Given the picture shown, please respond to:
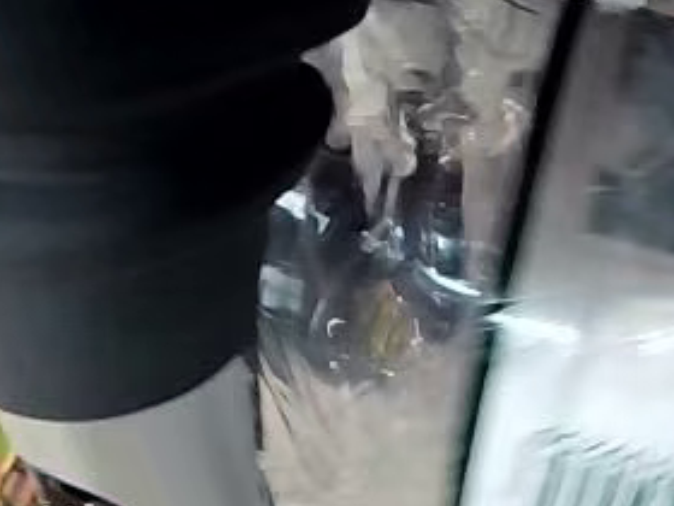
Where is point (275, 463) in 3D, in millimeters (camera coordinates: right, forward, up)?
(-8, 95, -27)

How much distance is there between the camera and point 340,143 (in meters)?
0.088

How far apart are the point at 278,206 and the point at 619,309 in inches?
1.63

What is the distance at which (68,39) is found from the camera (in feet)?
0.152

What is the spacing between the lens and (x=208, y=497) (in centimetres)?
7.4

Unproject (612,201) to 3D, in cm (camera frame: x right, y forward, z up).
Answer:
(3.0, 7.7, 0.6)

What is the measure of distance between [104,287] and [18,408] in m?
0.019

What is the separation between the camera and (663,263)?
74 millimetres

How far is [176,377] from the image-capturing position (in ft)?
0.214

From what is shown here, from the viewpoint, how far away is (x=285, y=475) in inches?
3.75

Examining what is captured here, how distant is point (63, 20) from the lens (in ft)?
0.150

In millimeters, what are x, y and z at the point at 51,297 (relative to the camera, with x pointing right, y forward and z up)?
(-21, 58, -3)

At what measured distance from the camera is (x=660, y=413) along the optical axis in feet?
0.240

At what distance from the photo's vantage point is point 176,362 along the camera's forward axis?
0.211 feet

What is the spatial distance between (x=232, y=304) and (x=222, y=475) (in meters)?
0.020

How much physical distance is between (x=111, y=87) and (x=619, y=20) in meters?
0.064
